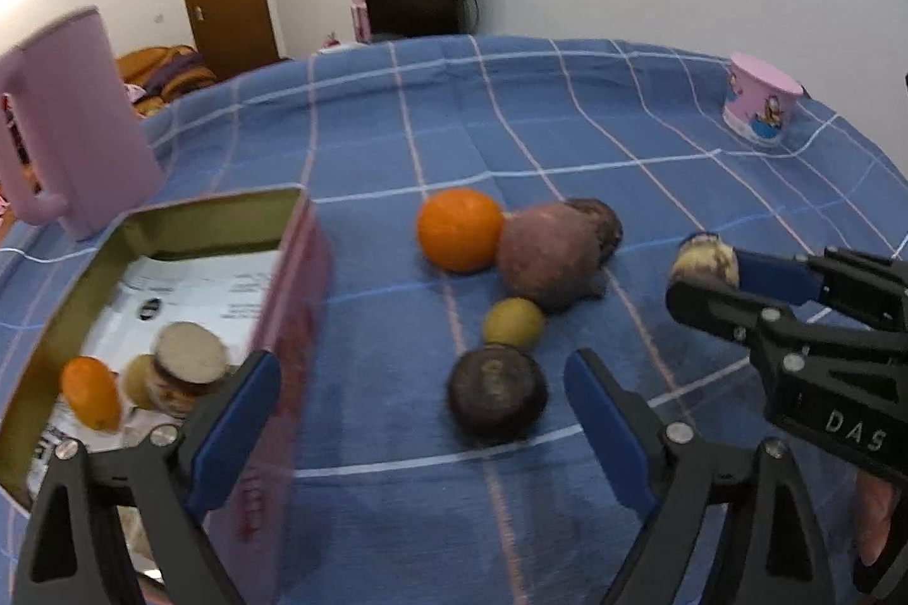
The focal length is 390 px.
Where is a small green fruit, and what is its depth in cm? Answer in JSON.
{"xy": [515, 322], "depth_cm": 15.3}
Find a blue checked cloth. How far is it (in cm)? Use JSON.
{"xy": [413, 533], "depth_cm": 10.9}
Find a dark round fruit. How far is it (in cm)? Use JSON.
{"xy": [497, 391], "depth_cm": 13.0}
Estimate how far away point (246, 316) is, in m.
0.192
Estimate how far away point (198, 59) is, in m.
2.738
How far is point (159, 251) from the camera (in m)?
0.232
